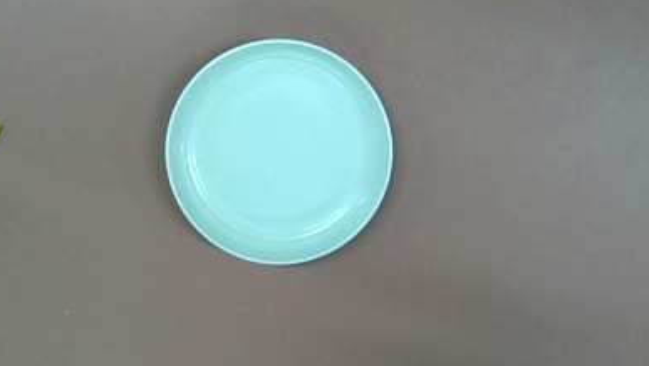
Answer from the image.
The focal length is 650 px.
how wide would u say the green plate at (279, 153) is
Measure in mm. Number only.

201

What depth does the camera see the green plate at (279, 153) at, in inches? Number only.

23.2

